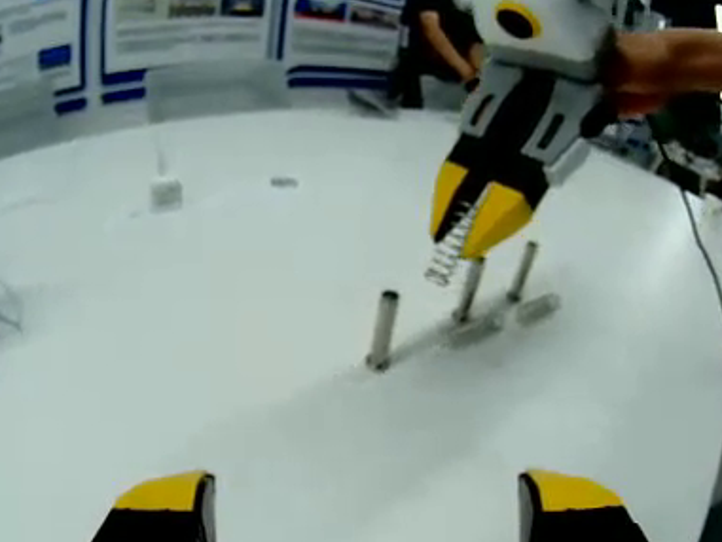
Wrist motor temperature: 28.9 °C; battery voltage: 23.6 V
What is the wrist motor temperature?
28.9 °C
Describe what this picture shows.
A gripper with yellow and black fingers holds a spring above upright metal posts on a white table, with the camera's own yellow-tipped fingers at the bottom edge and posters in the background.
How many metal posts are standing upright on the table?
There are three upright metal posts.
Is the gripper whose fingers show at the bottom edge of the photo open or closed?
It is open.
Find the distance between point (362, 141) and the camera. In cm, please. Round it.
83cm.
